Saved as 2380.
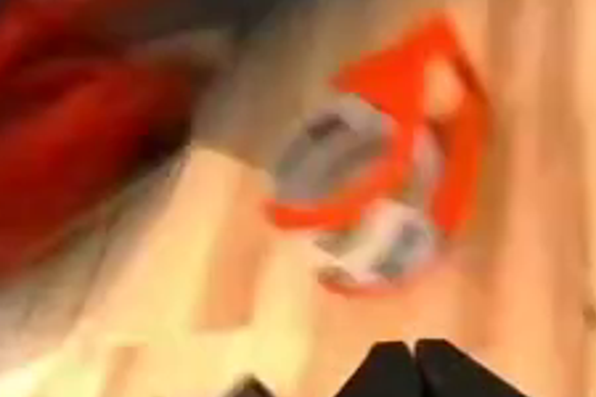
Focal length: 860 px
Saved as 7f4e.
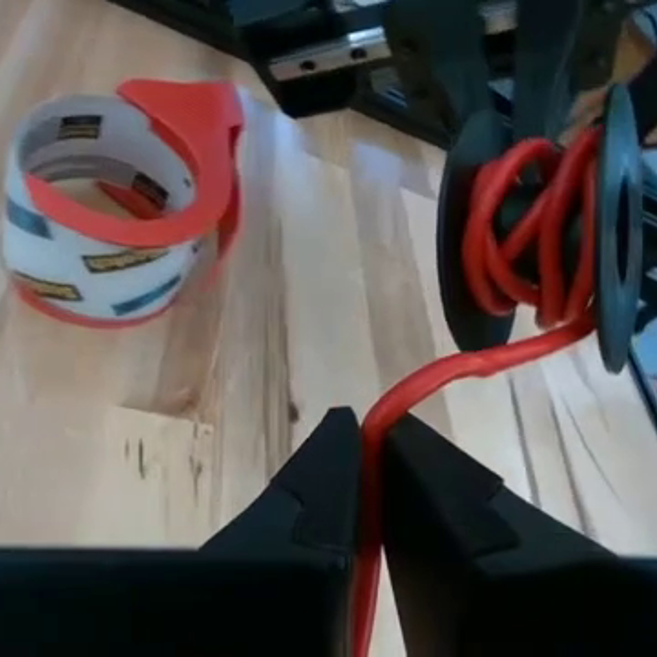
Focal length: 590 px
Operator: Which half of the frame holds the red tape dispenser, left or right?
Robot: left
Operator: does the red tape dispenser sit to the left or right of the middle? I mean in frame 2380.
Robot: right
